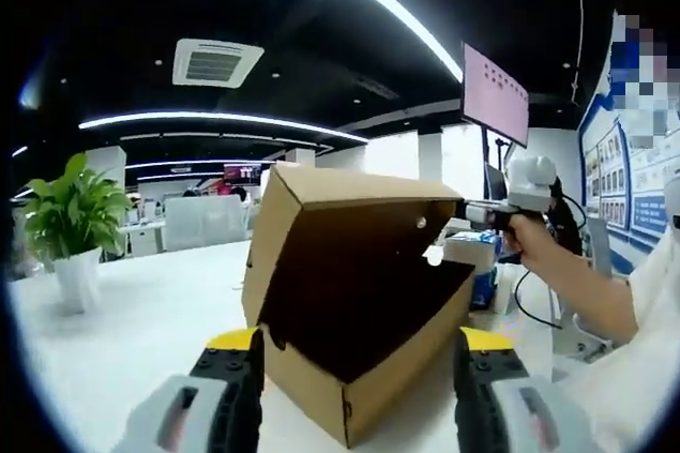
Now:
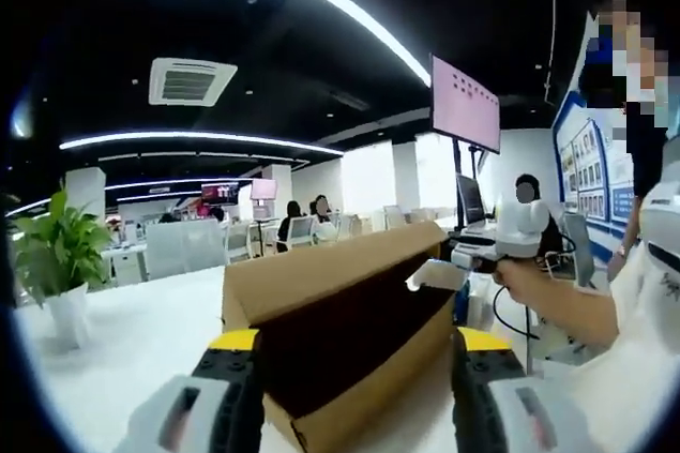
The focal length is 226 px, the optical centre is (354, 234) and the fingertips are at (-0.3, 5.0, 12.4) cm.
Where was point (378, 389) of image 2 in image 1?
[404, 367]
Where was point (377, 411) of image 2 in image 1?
[402, 392]
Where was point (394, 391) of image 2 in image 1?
[417, 372]
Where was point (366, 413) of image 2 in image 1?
[393, 394]
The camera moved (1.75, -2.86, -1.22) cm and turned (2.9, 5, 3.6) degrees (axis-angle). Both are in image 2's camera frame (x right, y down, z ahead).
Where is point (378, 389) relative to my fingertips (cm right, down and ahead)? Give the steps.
Match in image 1: (404, 367)
Lens distortion: too large to triangulate
Depth by eye ≈ 19.0 cm
Right of the camera ≈ 2.4 cm
Down from the camera ≈ 15.8 cm
From the fingertips = (right, down, depth) - fingertips = (2.4, 15.8, 19.0) - (-0.3, 5.0, 12.4) = (2.7, 10.8, 6.6) cm
Between the fingers? no
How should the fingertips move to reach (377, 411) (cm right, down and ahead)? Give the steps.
Match in image 1: (402, 392)
Lens distortion: too large to triangulate
Depth by eye ≈ 19.1 cm
Right of the camera ≈ 2.5 cm
Down from the camera ≈ 19.6 cm
From the fingertips = (right, down, depth) - fingertips = (2.5, 19.6, 19.1) - (-0.3, 5.0, 12.4) = (2.8, 14.6, 6.7) cm
Between the fingers? no
